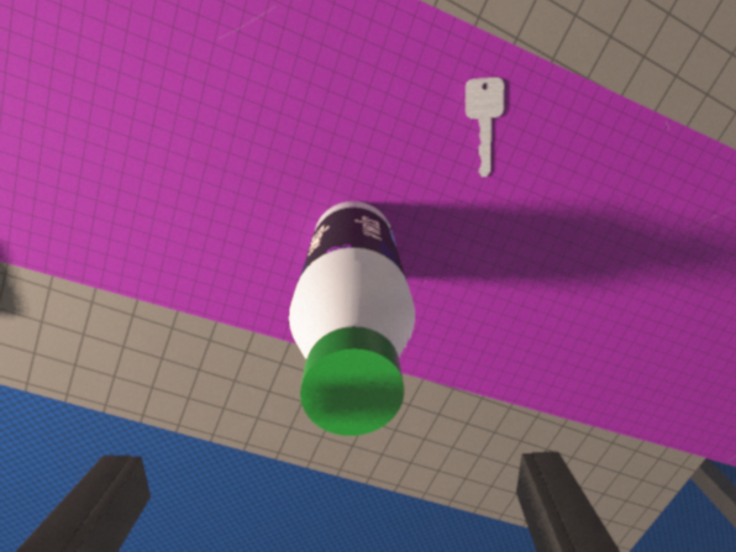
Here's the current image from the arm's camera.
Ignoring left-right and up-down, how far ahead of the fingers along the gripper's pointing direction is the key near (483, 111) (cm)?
18.2 cm forward.
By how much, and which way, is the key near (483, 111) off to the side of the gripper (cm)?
Just about 6.9 cm to the right.
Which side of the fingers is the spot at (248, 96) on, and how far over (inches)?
Just about 2.4 in to the left.
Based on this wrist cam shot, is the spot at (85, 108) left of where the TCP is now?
yes
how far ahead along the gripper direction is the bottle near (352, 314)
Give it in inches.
Close to 2.0 in.
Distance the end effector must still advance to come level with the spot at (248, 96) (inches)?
7.0 in from the fingertips.
